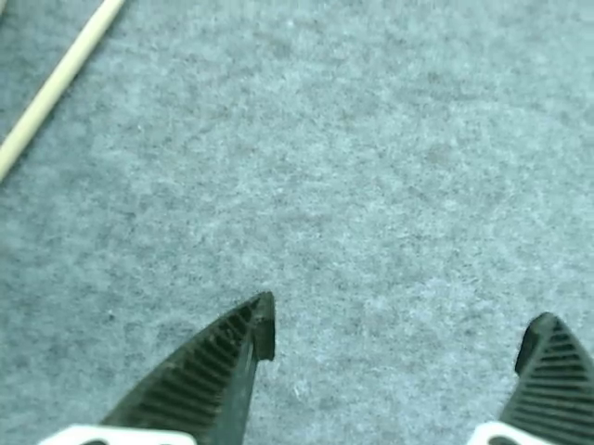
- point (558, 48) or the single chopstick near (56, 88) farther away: point (558, 48)
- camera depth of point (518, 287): 160 mm
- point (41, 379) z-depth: 137 mm
